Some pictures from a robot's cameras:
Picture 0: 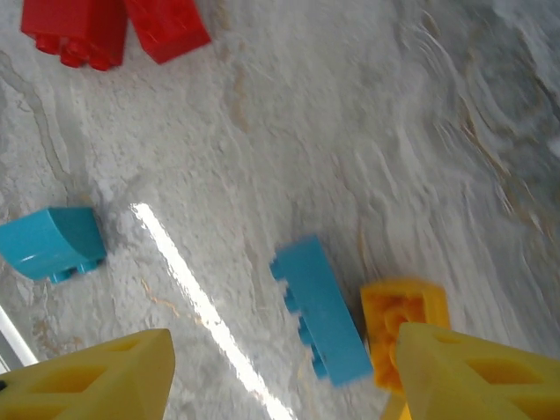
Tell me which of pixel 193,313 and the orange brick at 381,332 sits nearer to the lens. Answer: orange brick at 381,332
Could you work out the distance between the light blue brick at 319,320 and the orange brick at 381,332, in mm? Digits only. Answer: 32
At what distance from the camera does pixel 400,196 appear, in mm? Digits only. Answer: 174
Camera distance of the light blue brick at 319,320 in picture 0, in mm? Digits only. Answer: 146
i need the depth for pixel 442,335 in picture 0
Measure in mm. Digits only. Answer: 81
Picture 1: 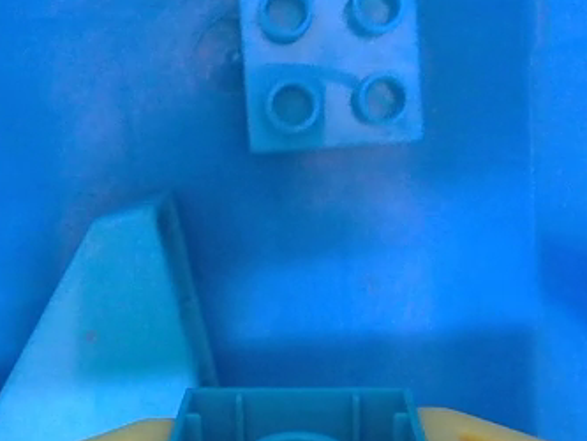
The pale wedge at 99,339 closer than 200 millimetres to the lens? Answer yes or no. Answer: yes
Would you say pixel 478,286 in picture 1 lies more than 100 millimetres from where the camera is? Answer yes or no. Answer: yes
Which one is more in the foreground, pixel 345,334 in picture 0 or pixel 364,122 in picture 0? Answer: pixel 345,334 in picture 0
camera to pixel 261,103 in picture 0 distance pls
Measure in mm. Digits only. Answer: 179
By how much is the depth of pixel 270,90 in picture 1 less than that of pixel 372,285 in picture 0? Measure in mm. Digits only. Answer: 43
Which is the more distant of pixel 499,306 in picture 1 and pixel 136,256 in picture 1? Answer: pixel 499,306 in picture 1
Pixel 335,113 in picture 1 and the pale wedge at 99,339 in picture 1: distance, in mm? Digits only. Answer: 55
